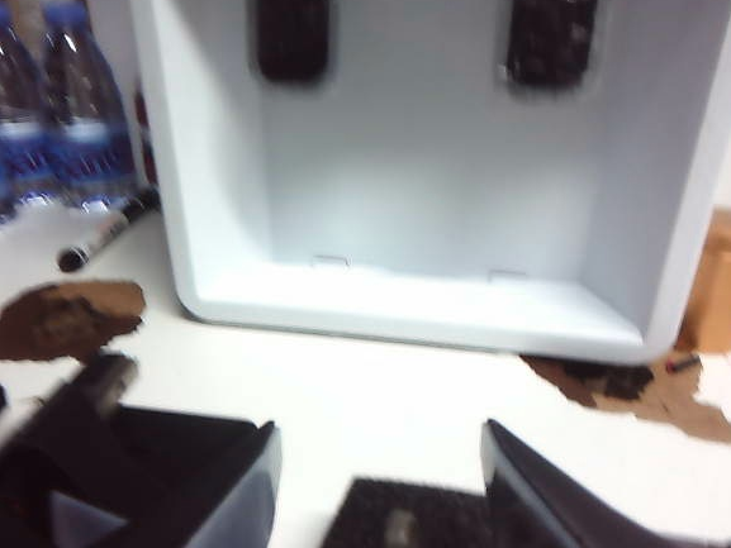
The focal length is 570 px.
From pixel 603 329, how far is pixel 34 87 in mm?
454

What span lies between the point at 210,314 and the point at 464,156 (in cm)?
15.7

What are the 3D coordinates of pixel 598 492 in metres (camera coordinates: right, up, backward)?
(0.083, -0.078, -0.204)

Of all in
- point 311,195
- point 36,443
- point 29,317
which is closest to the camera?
point 36,443

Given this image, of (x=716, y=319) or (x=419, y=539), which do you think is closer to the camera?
(x=419, y=539)

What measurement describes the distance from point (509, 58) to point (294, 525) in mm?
183

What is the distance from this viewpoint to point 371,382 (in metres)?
0.269

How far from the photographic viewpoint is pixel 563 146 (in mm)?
264

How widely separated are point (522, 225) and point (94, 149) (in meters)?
0.358

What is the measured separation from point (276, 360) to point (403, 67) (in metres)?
0.152

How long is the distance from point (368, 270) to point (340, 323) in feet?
0.137

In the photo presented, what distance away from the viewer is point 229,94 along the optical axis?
0.280 metres

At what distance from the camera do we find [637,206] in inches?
9.66

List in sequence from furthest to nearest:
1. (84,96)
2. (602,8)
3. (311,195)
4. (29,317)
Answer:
(84,96) > (29,317) > (311,195) > (602,8)

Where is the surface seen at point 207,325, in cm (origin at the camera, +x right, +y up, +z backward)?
(-8.8, -2.9, -32.2)

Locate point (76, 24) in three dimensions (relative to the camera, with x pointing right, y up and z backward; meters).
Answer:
(-0.221, 0.191, -0.448)

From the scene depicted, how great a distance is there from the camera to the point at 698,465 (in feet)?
0.708

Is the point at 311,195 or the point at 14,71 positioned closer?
the point at 311,195

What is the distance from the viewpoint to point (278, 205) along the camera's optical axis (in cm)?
31.3

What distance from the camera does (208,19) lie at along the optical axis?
256 mm

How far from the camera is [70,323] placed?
0.337 metres

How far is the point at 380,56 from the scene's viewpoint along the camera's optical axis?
25.8 cm

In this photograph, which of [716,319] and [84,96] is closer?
[716,319]
